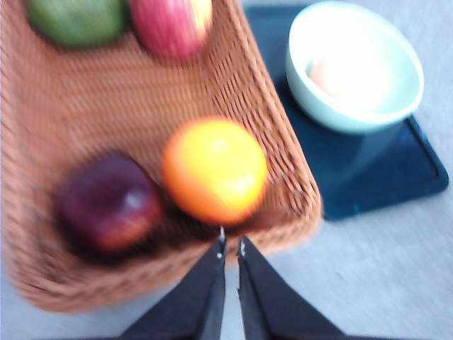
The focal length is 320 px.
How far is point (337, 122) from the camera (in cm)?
29.7
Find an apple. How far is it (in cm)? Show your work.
Location: (172, 27)
Endpoints: (136, 30), (209, 30)
Apparent span = 209 - 136 = 73 px
Physical span: about 6.5 cm
Depth = focal length * physical span / apparent span = 320 * 6.5 / 73 = 28.5 cm
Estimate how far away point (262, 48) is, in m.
0.375
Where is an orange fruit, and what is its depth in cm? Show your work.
Location: (214, 166)
Endpoints: (163, 163), (265, 178)
Apparent span = sqrt((265 - 163)^2 + (178 - 163)^2) = 103 px
Physical span: about 7.4 cm
Depth = focal length * physical span / apparent span = 320 * 7.4 / 103 = 23.0 cm
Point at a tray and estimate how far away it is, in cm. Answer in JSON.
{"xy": [365, 173], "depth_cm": 32.7}
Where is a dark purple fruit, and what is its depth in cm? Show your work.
Location: (110, 205)
Endpoints: (73, 240), (145, 173)
Apparent span = sqrt((145 - 73)^2 + (240 - 173)^2) = 98 px
Physical span: about 6.0 cm
Depth = focal length * physical span / apparent span = 320 * 6.0 / 98 = 19.6 cm
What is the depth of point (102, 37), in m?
0.280
